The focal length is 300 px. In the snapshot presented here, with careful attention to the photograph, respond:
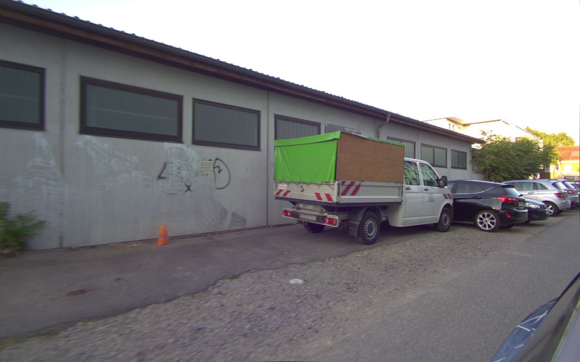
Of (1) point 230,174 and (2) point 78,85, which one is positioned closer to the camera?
(2) point 78,85

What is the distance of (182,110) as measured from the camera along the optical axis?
666cm

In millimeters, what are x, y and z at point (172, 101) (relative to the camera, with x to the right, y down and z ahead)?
(-2469, -1587, 6521)

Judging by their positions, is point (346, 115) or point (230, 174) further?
point (346, 115)

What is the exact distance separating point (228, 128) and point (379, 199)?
3934mm

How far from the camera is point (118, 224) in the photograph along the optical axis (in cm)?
581

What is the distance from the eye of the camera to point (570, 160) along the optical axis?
198ft

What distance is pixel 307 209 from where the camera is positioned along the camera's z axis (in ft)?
21.3

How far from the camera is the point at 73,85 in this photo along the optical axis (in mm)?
5364

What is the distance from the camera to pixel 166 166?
6.38m

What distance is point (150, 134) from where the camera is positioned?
6220 millimetres

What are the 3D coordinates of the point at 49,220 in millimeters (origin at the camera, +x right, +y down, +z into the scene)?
(-4037, 697, 5116)

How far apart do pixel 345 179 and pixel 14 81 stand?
5.66m

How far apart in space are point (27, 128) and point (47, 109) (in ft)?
1.35

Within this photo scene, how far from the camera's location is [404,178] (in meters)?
6.99

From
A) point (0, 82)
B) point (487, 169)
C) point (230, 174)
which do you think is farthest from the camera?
point (487, 169)

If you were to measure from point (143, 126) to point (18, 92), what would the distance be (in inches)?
76.5

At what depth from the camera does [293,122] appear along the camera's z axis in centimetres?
886

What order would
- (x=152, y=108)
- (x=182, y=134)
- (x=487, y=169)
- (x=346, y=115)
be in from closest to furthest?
(x=152, y=108) → (x=182, y=134) → (x=346, y=115) → (x=487, y=169)

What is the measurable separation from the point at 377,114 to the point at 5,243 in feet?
35.3

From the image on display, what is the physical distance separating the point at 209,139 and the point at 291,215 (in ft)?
8.48

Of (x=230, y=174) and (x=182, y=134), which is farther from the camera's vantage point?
(x=230, y=174)

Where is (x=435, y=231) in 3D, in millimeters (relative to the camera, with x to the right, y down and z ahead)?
(4046, 1399, 8119)
